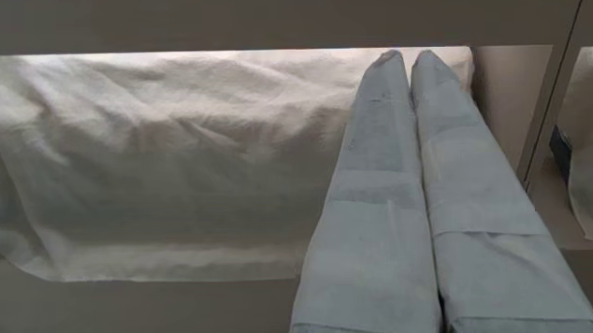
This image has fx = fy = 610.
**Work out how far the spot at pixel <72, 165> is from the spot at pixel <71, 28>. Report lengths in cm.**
35.0 centimeters

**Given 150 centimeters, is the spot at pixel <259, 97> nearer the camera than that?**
yes

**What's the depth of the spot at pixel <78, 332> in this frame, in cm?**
107.2 centimeters

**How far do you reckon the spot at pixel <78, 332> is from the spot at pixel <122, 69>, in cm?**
45.6 centimeters

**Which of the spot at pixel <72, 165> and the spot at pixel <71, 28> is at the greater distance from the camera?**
the spot at pixel <72, 165>

